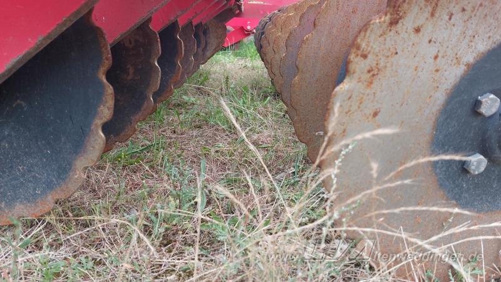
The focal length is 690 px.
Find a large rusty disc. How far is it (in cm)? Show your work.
Location: (133, 82)
Edges: (109, 150), (150, 18)
Size in the image = √((150 − 109)² + (150 − 18)²) = 138 px
Physical size ≈ 38.0 cm
Distance = focal length × physical size / size in the image = 690 × 38.0 / 138 = 190.0 cm
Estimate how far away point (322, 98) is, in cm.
179.7
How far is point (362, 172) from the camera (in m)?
1.305
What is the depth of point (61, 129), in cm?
150.2
